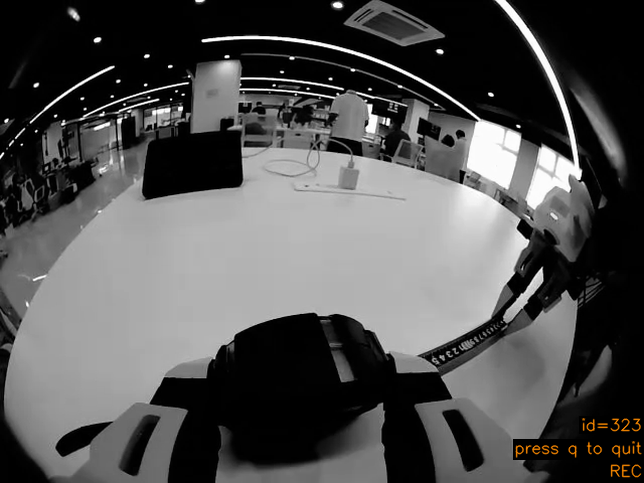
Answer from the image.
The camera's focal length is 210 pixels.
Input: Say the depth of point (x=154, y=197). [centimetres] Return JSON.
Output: {"estimate_cm": 35.3}
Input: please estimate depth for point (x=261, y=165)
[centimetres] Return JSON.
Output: {"estimate_cm": 59.4}
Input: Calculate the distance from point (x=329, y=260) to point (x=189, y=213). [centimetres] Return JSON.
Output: {"estimate_cm": 24.1}
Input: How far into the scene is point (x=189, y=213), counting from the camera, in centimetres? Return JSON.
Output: {"estimate_cm": 31.0}
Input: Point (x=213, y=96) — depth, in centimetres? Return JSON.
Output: {"estimate_cm": 378.7}
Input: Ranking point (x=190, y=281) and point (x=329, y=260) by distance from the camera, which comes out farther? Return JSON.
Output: {"estimate": "point (x=329, y=260)"}
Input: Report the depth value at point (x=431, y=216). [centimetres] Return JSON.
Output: {"estimate_cm": 44.8}
